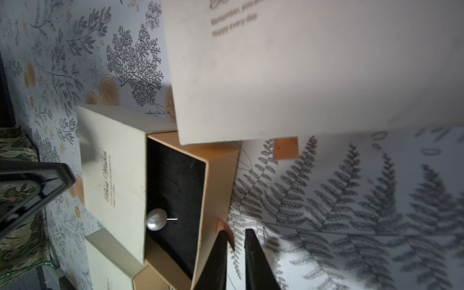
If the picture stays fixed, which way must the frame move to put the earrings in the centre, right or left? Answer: left
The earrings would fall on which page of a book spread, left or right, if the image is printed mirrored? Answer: right
